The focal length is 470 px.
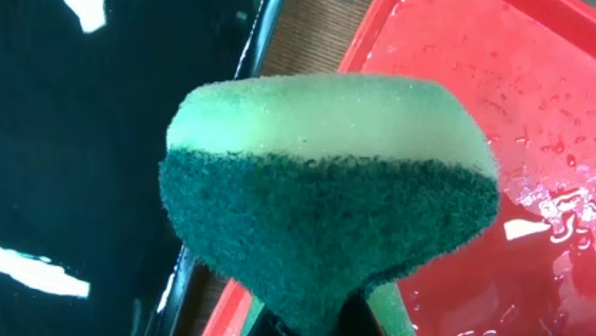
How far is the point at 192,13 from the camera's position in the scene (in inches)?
8.52

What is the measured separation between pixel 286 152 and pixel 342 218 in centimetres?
1.3

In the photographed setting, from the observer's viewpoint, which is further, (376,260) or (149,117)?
(149,117)

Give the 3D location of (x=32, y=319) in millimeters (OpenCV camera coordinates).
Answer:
(-138, 79, 252)

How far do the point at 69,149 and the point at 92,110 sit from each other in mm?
23

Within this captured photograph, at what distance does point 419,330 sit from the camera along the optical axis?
275 millimetres

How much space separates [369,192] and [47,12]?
0.664ft

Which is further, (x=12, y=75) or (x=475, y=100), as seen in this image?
(x=475, y=100)

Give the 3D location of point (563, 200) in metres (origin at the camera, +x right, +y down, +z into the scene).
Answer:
(0.153, 0.019, 0.260)

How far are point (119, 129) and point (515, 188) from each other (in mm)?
212

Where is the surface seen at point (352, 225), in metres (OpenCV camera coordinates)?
(0.008, 0.009, 0.072)

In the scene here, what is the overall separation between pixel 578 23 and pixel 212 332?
0.249 meters

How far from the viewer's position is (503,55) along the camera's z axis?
0.233 meters

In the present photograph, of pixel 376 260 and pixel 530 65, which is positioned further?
pixel 530 65

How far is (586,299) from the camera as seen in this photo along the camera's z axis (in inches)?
11.04

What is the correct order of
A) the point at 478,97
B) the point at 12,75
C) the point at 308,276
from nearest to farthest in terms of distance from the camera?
the point at 308,276 < the point at 12,75 < the point at 478,97

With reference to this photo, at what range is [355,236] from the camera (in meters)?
0.072

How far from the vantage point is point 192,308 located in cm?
25.8

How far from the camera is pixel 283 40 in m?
0.226

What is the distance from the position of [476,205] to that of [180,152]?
4.8 cm

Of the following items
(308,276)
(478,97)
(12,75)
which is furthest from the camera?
(478,97)

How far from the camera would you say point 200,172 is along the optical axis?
7.1 cm

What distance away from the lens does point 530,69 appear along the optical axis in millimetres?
237
